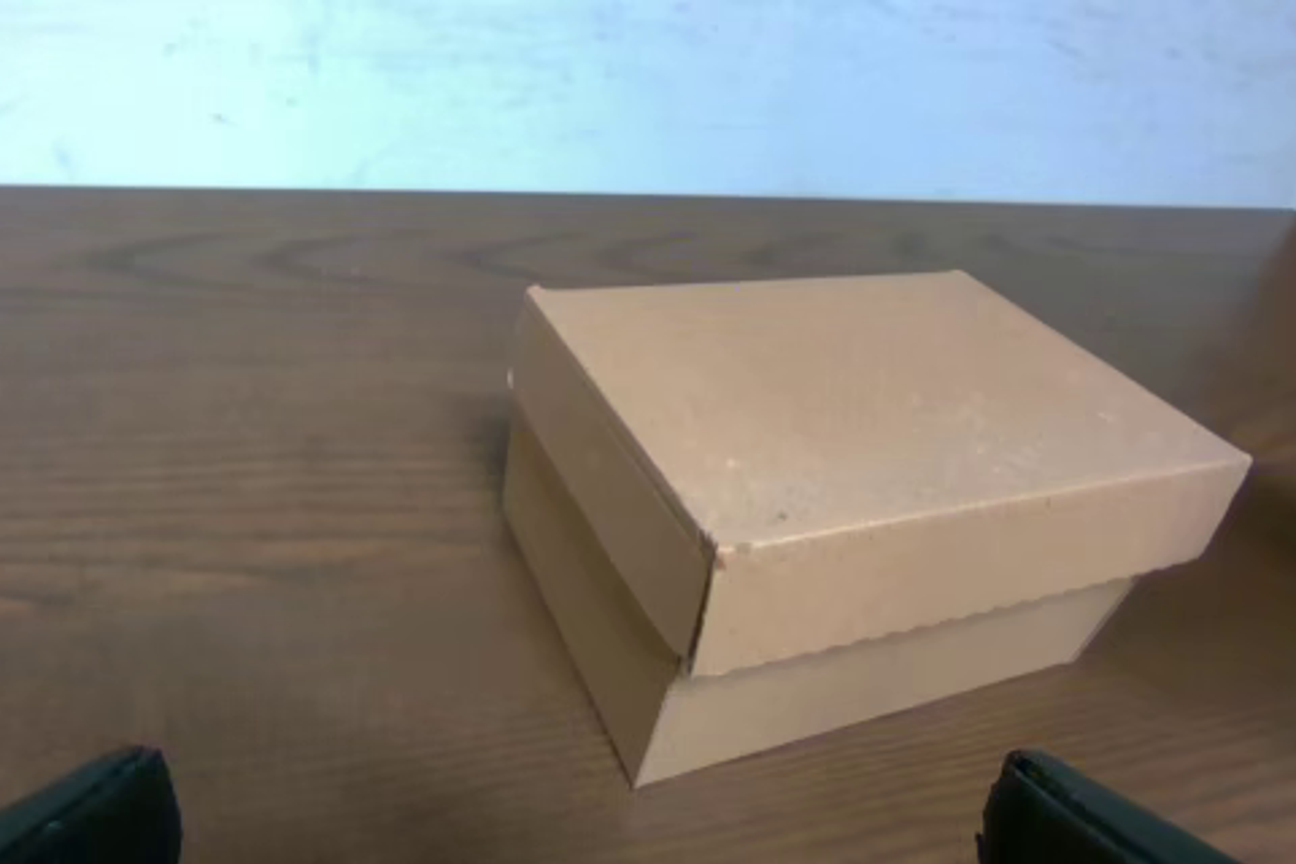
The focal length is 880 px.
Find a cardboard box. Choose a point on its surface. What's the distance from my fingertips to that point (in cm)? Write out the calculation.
Where the fingertips would meet: pixel (563, 798), depth ≈ 9.5 cm
Cardboard box: pixel (851, 490), depth ≈ 22.6 cm
Ahead = object depth - fingertip depth = 22.6 - 9.5 = 13.1 cm
Right of the fingertips ≈ 7.3 cm
Down from the fingertips ≈ -3.3 cm
Distance = sqrt(ahead^2 + right^2 + down^2) = sqrt(13.1^2 + 7.3^2 + (-3.3)^2) = 15.4 cm
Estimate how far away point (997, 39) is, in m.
0.662
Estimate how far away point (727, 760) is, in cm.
28.3
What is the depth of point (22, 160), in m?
0.515
